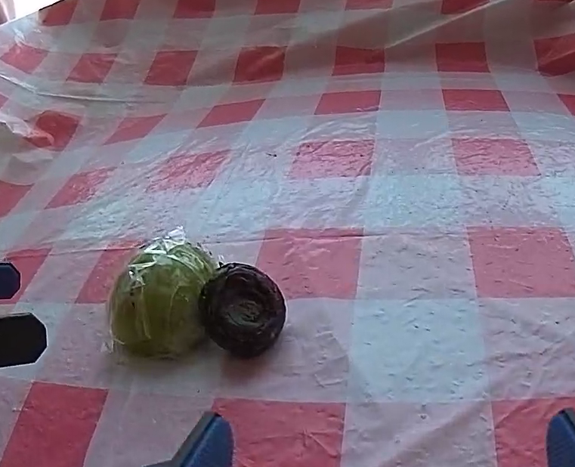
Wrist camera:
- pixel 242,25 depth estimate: 54.2 cm.
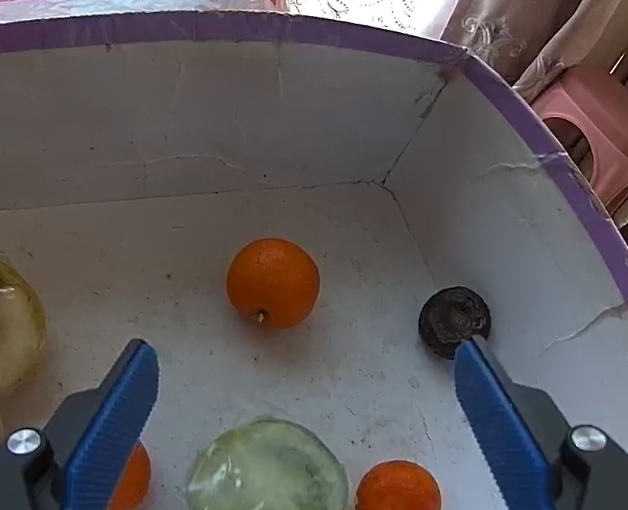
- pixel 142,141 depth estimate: 22.3 cm.
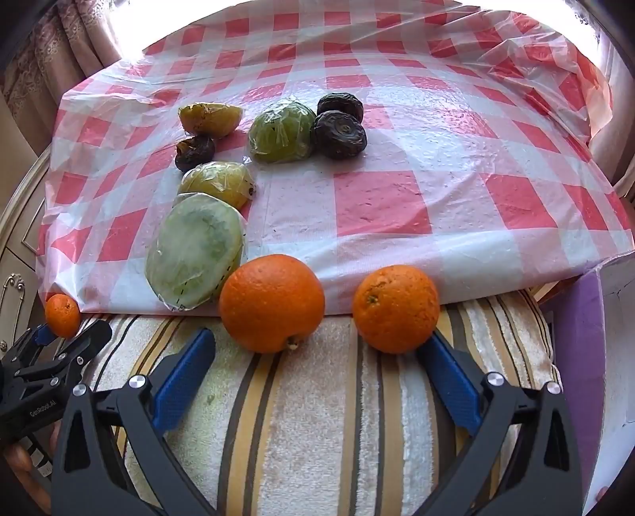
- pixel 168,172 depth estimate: 20.7 cm.
